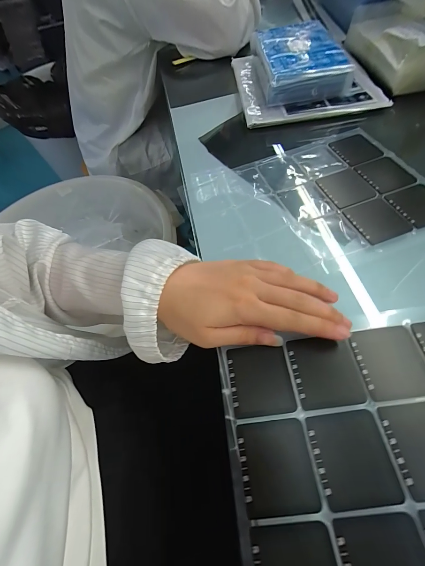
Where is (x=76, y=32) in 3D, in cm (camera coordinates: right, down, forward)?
(-31.4, -58.1, 61.1)

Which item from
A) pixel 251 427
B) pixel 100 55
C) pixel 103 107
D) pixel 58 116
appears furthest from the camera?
pixel 58 116

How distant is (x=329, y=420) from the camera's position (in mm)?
198

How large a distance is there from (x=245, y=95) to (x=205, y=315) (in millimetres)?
423

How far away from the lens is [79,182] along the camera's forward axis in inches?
29.40

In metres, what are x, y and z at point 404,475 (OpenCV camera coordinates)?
(0.128, 0.129, 0.176)

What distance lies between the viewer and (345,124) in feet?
1.34

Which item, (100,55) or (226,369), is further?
(100,55)

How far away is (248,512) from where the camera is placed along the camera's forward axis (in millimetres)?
177

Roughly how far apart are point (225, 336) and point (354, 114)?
396 mm

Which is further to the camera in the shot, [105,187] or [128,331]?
[105,187]

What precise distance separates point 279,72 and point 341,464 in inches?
19.02

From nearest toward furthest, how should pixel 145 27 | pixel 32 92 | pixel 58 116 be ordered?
pixel 145 27 < pixel 58 116 < pixel 32 92

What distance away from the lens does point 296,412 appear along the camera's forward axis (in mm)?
203

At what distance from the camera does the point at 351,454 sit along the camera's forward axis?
7.31 inches

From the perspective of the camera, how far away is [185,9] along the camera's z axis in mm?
506

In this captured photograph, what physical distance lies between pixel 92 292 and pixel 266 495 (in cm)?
22.7

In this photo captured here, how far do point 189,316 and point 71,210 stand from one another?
27.85 inches

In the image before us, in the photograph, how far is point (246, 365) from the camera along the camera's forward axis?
0.744 feet

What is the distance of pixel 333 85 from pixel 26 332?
0.50 meters

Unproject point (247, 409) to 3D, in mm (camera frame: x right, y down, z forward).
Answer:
(28, 100, 208)

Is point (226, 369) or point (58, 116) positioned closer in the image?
point (226, 369)

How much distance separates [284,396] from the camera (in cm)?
21.0
